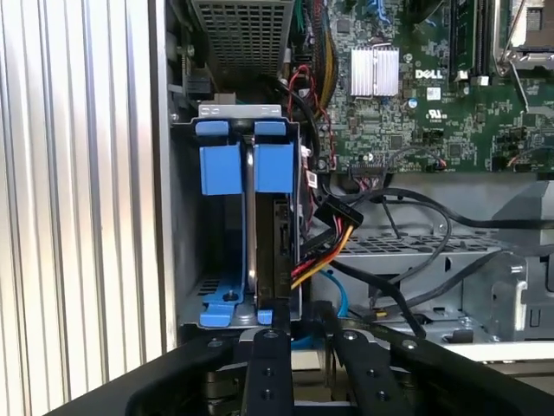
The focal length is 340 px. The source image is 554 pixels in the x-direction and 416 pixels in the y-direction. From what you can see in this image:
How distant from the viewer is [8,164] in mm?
333

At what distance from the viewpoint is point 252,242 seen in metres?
0.201

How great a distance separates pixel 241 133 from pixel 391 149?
18.5 cm

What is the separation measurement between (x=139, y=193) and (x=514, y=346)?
0.325 metres

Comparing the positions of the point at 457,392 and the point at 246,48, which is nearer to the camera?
the point at 457,392

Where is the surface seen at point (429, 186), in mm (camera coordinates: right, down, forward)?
(152, -26, 342)

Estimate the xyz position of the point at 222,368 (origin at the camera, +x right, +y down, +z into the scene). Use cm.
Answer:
(-1.6, 4.6, 10.0)

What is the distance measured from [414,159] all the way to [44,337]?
1.355 ft

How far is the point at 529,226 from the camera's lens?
10.21 inches

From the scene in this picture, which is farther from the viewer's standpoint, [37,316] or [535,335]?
[37,316]

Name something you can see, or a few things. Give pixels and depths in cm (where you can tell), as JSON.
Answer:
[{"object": "thin blue cable", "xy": [344, 300]}, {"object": "disk", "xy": [264, 248], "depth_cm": 19.7}]

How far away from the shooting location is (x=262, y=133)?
0.600 feet

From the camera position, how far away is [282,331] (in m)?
0.117

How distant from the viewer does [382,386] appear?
80 mm

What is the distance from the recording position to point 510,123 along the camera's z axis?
0.330 metres

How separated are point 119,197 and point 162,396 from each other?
0.293 m

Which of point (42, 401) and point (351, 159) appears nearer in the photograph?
point (351, 159)

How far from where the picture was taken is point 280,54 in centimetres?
24.5
